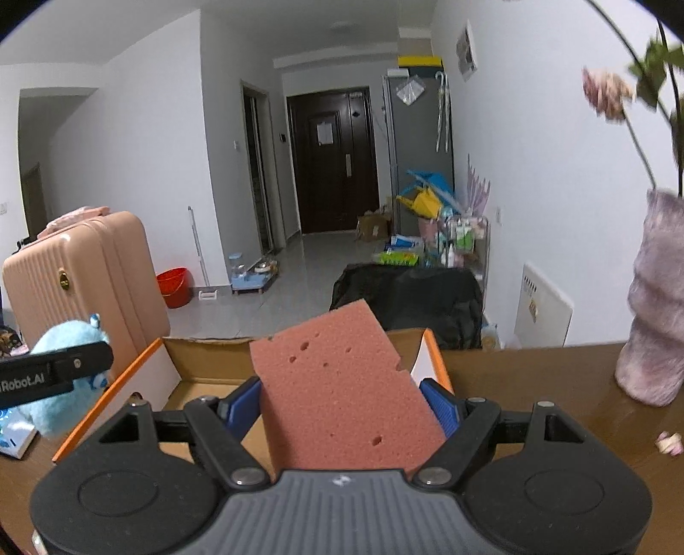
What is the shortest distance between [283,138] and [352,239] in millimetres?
1694

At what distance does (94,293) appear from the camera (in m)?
0.297

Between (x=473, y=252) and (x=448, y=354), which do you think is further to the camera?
(x=473, y=252)

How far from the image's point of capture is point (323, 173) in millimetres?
4186

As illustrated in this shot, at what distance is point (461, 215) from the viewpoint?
73.44 inches

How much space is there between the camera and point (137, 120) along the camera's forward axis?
2.028 m

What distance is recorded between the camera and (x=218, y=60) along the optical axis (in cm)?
203.3

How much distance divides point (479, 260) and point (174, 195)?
241.7 centimetres

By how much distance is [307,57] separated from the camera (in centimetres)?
319.3

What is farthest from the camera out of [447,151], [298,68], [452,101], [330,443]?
[298,68]

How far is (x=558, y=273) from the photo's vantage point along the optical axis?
0.861 m

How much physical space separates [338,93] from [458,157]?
2.491 m

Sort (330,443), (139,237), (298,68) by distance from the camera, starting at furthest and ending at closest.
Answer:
1. (298,68)
2. (139,237)
3. (330,443)

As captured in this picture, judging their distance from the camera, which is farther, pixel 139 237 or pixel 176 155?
pixel 176 155

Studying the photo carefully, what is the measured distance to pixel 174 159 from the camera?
2189mm

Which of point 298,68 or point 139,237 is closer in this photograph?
point 139,237

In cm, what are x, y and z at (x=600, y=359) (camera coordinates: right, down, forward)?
(35.1, 6.9, 32.4)

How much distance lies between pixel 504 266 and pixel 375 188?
318.5cm

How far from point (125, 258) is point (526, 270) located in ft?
4.177

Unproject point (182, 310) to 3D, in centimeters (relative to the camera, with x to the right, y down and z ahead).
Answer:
(-140.9, 1.5, 255.3)

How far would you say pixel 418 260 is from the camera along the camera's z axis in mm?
2332

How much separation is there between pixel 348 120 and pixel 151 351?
4364 mm

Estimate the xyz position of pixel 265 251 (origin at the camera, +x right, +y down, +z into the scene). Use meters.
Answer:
(-0.879, -0.650, 3.511)
